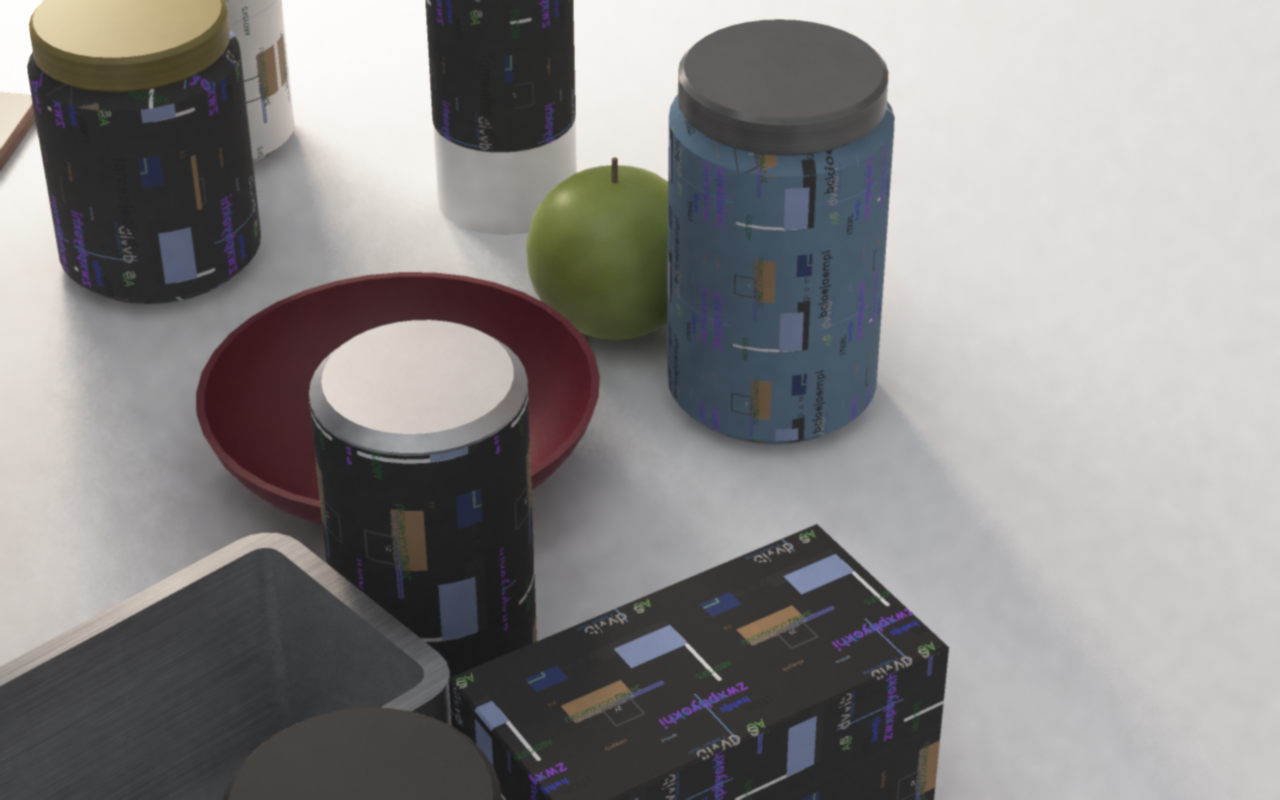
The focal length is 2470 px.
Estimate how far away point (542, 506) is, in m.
0.887
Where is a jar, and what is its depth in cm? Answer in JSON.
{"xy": [777, 229], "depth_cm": 85.2}
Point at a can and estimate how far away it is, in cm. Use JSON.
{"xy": [430, 483], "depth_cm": 72.8}
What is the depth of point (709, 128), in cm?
84.4
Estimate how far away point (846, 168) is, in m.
0.844
